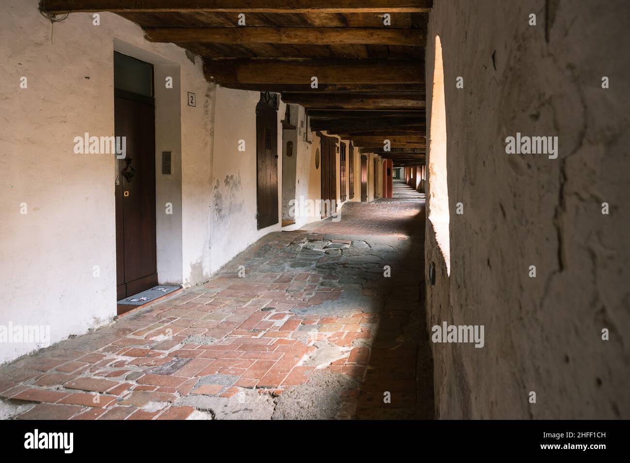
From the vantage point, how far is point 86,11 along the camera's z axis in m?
3.92

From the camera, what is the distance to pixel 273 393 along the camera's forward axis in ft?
9.96

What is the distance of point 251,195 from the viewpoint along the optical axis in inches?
310

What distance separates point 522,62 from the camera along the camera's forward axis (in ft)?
2.81

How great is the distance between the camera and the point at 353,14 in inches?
174

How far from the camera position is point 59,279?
4027mm

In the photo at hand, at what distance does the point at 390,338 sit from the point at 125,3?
11.6 ft

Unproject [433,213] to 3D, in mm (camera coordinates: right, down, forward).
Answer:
(1106, -164, 4398)

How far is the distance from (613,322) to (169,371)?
3327mm

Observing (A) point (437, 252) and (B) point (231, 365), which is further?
(B) point (231, 365)

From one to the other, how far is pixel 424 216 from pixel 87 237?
7.81 m

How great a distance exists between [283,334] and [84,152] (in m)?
2.40

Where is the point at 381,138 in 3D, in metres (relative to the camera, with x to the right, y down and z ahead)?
(2.14, -2.98, 15.20)

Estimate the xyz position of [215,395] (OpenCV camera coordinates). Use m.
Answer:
(-0.63, 1.05, 3.02)

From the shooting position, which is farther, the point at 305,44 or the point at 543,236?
the point at 305,44

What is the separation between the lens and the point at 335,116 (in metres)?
10.4

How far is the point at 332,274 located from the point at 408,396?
3.38 meters

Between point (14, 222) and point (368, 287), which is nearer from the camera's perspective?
point (14, 222)

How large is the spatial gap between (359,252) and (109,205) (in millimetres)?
3845

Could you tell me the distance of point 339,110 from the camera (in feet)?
32.6

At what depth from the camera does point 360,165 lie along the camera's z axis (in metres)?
19.1
